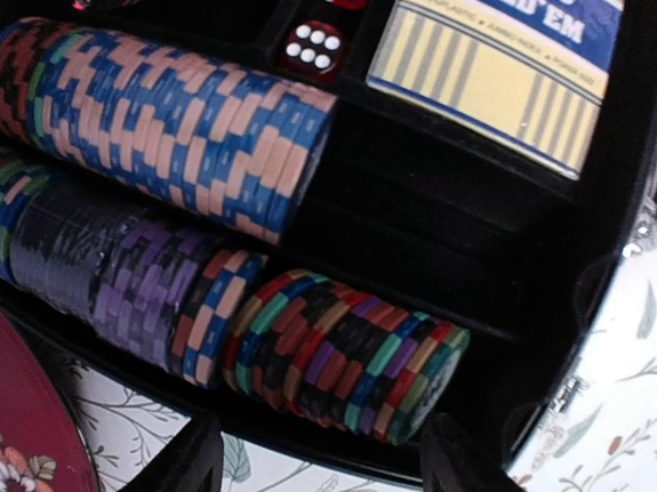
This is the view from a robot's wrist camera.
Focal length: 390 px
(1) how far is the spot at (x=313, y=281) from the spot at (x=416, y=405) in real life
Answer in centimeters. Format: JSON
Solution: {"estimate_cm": 4.1}
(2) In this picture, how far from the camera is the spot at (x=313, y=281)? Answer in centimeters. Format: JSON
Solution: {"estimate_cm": 9.6}
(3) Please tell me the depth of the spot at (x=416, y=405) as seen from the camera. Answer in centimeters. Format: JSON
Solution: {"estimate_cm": 9.1}
